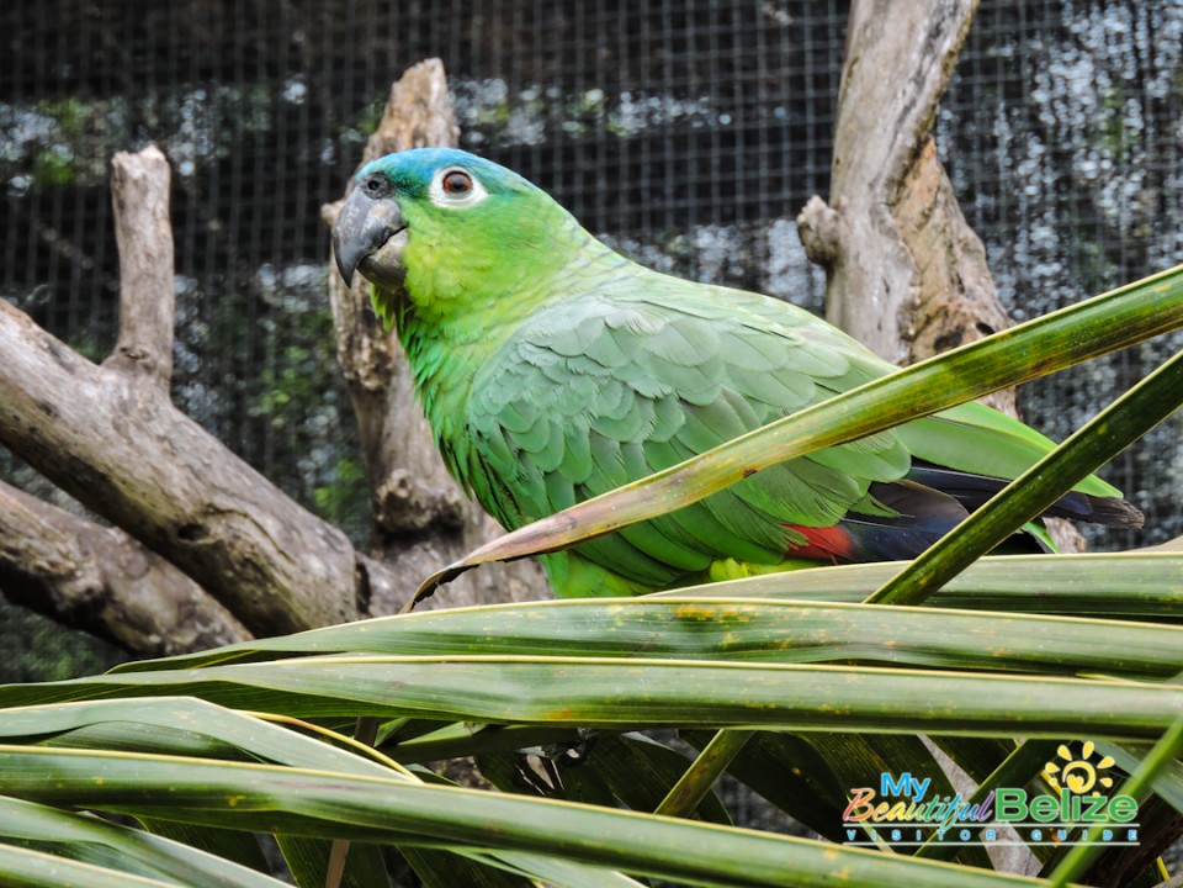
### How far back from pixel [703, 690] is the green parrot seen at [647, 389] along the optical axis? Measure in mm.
324 millimeters

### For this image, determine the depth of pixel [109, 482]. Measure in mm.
829 millimeters

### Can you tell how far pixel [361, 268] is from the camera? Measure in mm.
845 millimeters

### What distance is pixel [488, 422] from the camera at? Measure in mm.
787 millimeters

